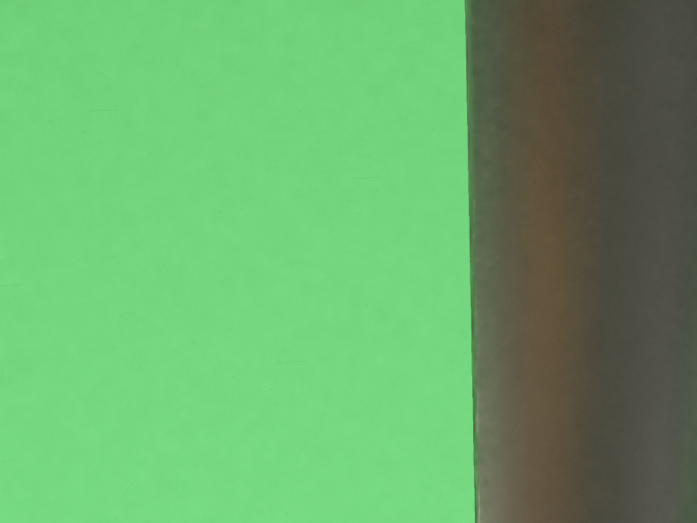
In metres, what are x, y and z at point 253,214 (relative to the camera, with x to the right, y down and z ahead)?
(-0.102, -0.050, 2.474)

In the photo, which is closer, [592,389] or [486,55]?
[486,55]

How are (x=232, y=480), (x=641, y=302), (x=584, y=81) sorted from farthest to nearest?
(x=232, y=480) > (x=641, y=302) > (x=584, y=81)

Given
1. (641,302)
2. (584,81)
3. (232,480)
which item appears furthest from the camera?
(232,480)

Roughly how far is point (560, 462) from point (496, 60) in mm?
141

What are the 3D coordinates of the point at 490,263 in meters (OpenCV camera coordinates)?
(0.041, 0.001, 0.673)

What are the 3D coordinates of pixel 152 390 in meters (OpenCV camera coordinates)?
(-0.191, 0.126, 2.268)

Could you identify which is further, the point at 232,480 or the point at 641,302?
the point at 232,480

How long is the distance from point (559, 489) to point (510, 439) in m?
0.021

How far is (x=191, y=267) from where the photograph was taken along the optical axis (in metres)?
2.403

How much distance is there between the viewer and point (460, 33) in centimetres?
275.2

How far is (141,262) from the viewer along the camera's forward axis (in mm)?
2400

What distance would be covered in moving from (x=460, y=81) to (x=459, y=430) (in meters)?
0.555

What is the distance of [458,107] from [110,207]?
1.441ft

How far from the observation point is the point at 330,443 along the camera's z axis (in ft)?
7.358

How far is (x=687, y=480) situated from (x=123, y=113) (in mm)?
1900

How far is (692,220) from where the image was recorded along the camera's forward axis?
649 millimetres

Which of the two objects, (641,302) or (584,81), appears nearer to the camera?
(584,81)

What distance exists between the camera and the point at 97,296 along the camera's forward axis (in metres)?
2.356

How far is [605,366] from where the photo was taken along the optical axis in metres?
0.673

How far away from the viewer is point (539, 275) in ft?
2.158

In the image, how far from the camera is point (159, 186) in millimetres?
2490

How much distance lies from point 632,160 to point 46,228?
184.0cm
